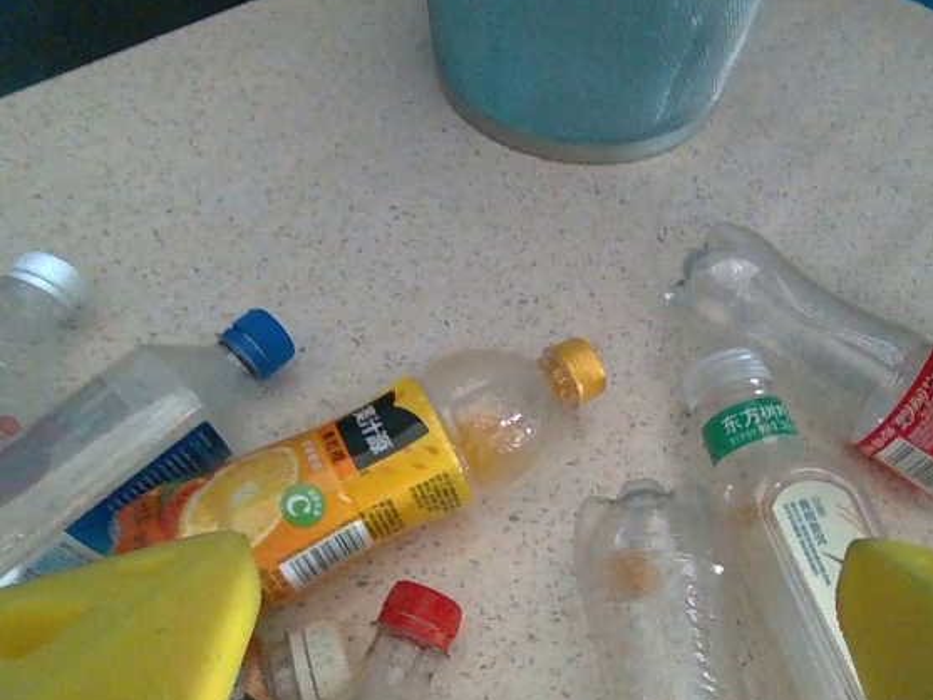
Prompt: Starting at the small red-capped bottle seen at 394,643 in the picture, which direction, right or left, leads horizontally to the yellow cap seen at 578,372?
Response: right

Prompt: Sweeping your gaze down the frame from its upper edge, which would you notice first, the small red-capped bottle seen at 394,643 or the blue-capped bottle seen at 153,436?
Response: the blue-capped bottle

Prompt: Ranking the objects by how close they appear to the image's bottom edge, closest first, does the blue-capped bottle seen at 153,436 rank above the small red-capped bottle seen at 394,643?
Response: no

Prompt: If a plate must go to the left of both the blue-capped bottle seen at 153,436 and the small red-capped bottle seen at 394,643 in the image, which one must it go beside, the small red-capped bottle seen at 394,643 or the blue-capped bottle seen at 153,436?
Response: the blue-capped bottle

